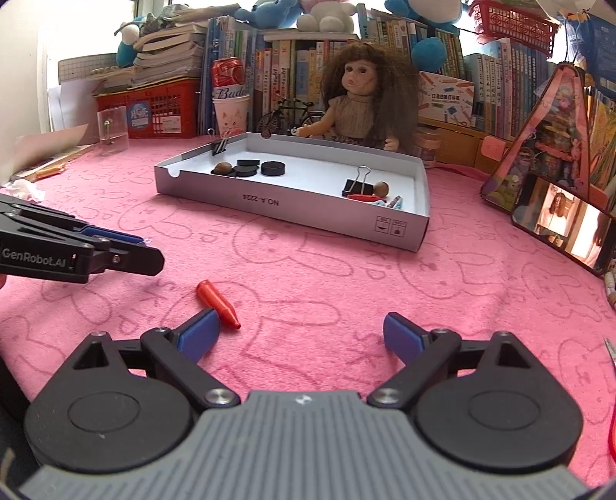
How far off is point (x=178, y=216) from whoever took this picture? [inches] Digits only. Answer: 10.7
Point (x=176, y=56) — depth? [inches] Digits only. Answer: 20.7
From the camera, how far is point (x=393, y=365)? [inches] Digits only. Answer: 5.7
How far away does point (x=420, y=388) sit from the point where this was shot? [inches] Digits only. Answer: 2.4
Which has the larger depth value, point (x=362, y=34) or point (x=102, y=320)? Answer: point (x=362, y=34)
